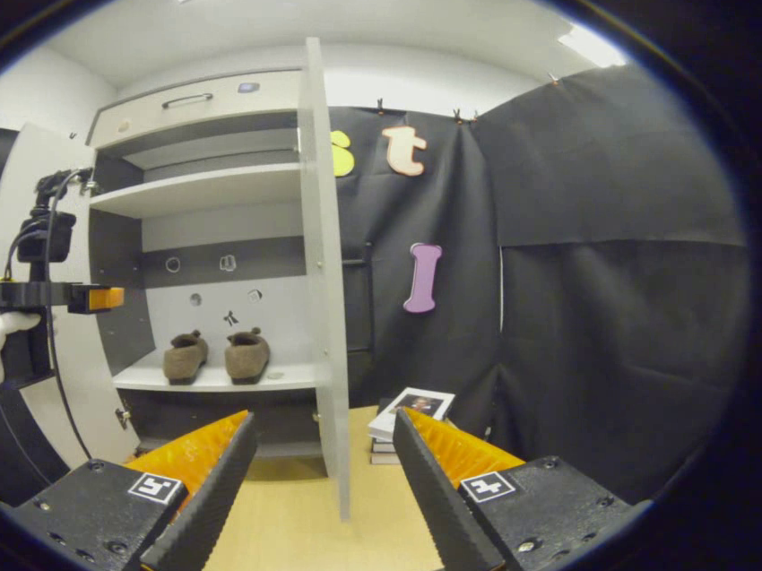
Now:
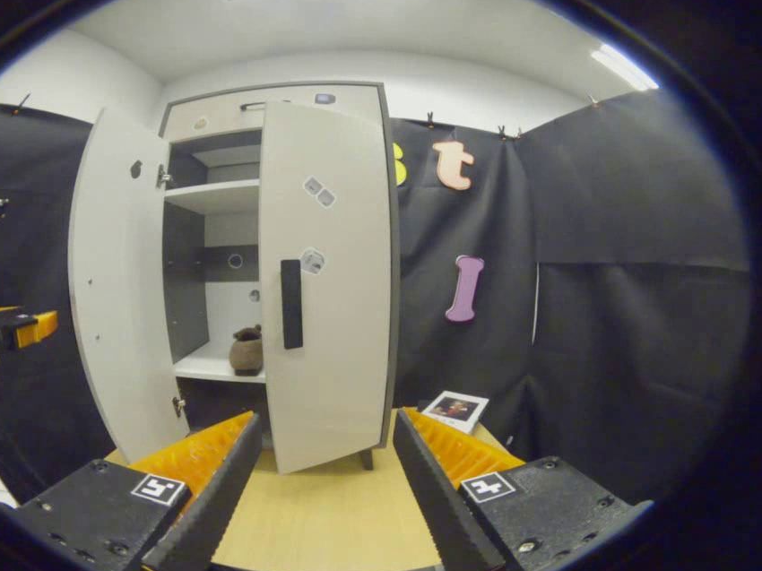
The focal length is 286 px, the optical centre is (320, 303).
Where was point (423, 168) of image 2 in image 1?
[372, 156]
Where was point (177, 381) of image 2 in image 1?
[119, 392]
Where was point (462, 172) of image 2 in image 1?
[414, 157]
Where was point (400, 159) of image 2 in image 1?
[347, 147]
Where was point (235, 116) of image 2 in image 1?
[157, 115]
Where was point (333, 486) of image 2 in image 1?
[288, 495]
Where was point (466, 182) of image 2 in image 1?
[419, 167]
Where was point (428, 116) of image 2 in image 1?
[378, 102]
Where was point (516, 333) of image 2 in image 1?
[482, 321]
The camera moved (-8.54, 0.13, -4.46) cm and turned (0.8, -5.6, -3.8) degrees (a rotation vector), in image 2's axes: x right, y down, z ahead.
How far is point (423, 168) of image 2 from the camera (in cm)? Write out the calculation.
In image 1: (372, 156)
Lens distortion: too large to triangulate
Estimated depth ~ 104.5 cm
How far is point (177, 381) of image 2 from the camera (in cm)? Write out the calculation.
In image 1: (119, 392)
Lens distortion: too large to triangulate
Estimated depth ~ 60.1 cm
